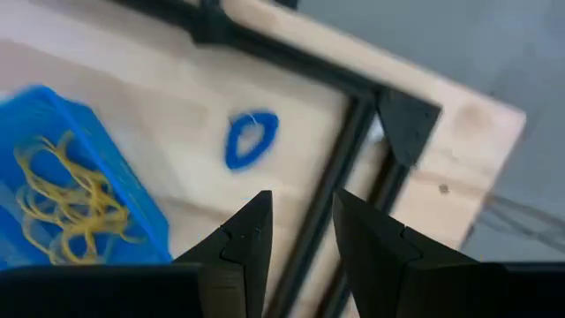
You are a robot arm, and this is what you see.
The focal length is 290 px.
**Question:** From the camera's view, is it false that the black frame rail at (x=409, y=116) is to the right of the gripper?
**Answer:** no

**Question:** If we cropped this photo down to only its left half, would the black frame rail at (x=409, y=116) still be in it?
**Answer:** no

